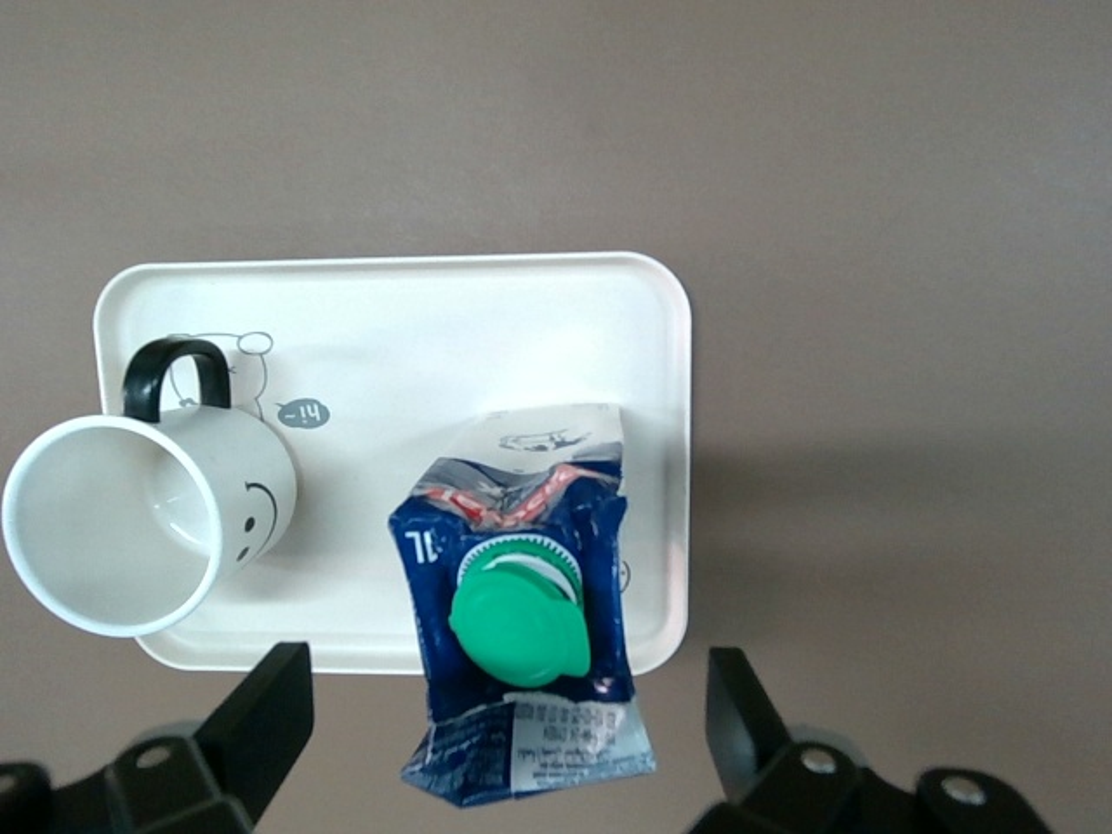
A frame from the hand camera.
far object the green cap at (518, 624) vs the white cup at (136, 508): The white cup
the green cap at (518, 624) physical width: 4 centimeters
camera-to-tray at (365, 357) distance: 35 centimeters
